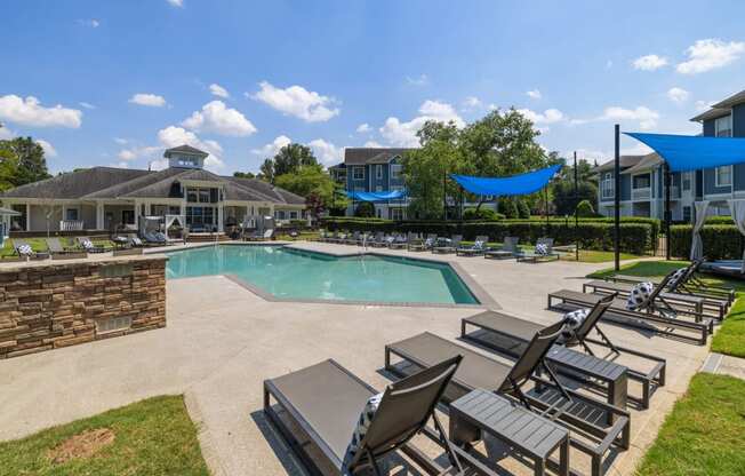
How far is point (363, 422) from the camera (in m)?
1.93
